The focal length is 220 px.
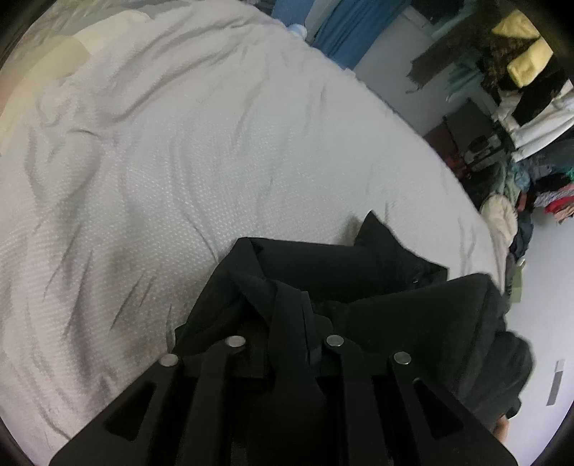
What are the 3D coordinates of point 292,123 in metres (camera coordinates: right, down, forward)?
(0.021, -0.219, 0.373)

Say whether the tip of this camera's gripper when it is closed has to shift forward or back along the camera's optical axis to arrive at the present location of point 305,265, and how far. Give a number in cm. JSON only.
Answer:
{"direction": "forward", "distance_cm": 12.9}

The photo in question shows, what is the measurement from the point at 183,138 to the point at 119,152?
99 mm

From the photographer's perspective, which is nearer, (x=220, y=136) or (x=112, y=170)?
(x=112, y=170)

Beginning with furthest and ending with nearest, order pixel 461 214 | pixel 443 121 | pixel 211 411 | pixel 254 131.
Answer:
pixel 443 121
pixel 461 214
pixel 254 131
pixel 211 411

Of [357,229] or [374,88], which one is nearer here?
[357,229]

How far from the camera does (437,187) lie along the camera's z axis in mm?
545

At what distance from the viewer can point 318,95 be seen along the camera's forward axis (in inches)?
16.91

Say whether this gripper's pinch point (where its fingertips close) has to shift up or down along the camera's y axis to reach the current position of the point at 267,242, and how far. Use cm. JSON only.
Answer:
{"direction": "up", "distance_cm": 3.3}

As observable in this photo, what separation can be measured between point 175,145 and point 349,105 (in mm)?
428

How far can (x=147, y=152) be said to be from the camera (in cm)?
25.2

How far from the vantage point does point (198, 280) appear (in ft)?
0.797

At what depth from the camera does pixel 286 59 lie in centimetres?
42.5

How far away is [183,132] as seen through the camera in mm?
282

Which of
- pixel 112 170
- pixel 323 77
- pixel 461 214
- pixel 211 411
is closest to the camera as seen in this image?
pixel 211 411

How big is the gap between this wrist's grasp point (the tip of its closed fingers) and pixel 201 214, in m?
0.184

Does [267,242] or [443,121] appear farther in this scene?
[443,121]

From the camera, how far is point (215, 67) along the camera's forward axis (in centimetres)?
33.3

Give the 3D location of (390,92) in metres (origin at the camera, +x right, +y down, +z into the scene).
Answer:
(1.036, -1.413, 1.568)

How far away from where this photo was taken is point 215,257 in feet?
0.853

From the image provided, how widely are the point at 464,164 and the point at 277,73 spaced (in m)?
1.733

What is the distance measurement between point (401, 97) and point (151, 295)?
2351mm

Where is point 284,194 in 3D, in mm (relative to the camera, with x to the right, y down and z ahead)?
(4, -70, 328)

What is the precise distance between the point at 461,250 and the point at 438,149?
5.023ft

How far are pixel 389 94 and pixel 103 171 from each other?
7.498 feet

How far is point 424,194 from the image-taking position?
1.640 feet

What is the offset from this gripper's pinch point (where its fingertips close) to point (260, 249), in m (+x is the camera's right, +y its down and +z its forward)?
(-0.024, -0.026, 0.122)
